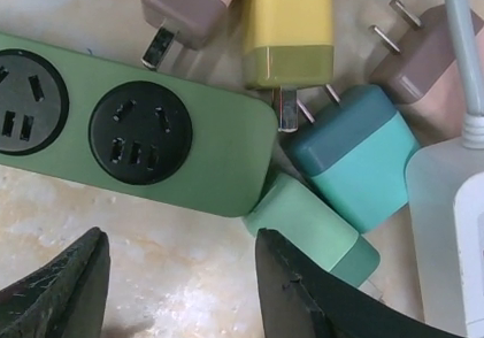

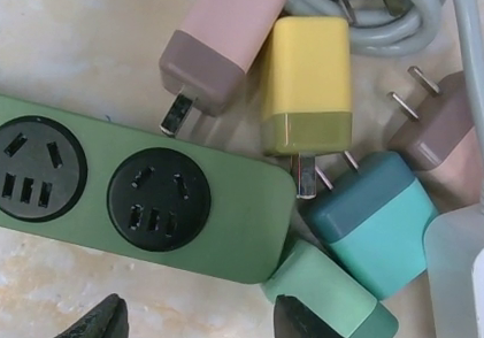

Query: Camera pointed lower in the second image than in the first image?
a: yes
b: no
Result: b
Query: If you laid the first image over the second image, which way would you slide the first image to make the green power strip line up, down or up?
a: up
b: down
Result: b
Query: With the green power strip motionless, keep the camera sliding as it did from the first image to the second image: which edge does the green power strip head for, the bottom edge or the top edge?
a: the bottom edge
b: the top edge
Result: a
